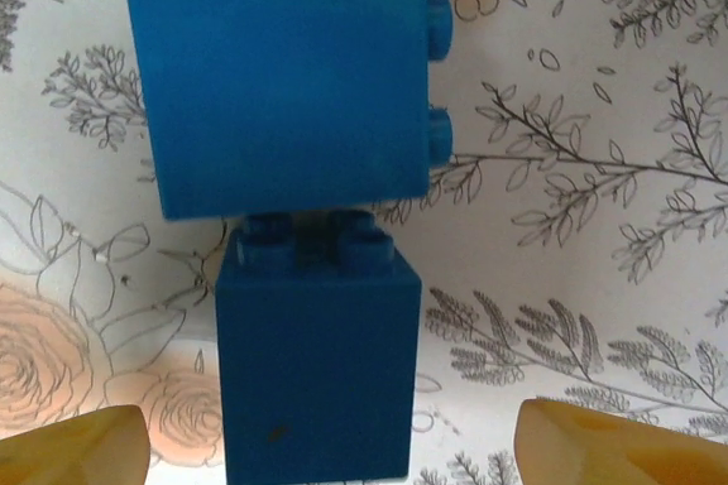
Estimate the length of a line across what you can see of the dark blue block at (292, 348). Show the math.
Physical size ≈ 3.1 cm
Endpoints: (219, 353), (417, 342)
Size in pixels = √((417 − 219)² + (353 − 342)²) = 198 px
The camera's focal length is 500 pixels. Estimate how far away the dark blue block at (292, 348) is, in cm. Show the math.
Distance = focal length × physical size / size in pixels = 500 × 3.1 / 198 = 7.8 cm
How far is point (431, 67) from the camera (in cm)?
9.7
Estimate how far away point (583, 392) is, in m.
0.123
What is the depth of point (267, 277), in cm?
7.5
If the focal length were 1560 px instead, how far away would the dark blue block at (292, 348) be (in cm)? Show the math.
Distance = focal length × physical size / size in pixels = 1560 × 3.1 / 198 = 24.4 cm
